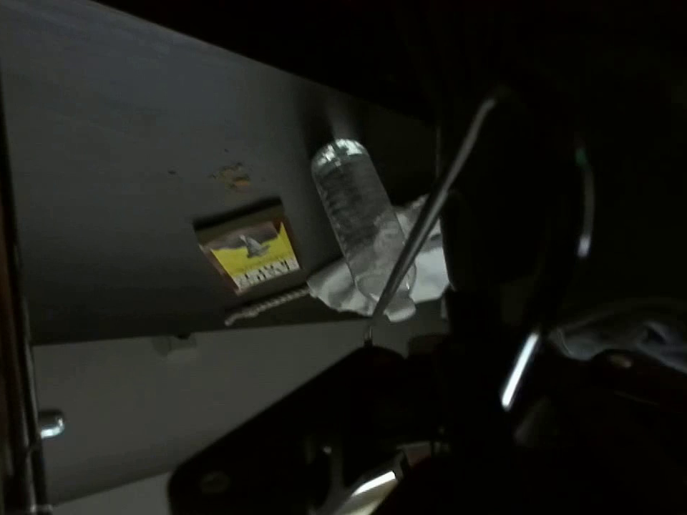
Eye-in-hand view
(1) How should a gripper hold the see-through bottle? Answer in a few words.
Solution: Gently around its middle, without squeezing hard.
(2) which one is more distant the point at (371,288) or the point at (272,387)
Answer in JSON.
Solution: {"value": "point at (272,387)"}
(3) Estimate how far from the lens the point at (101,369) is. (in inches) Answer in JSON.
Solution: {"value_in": 43.4}
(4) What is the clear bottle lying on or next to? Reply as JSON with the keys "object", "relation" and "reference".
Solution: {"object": "clear bottle", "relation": "next to", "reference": "crumpled white material"}
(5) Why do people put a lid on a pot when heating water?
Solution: It keeps heat in, so the water boils sooner.
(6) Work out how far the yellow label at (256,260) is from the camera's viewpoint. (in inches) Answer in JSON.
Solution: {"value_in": 26.3}
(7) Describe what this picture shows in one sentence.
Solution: A dim, tilted view from a gripper camera shows a clear bottle, a small box with a yellow front and some crumpled white material on a dark surface, with dark gripper parts in the foreground.
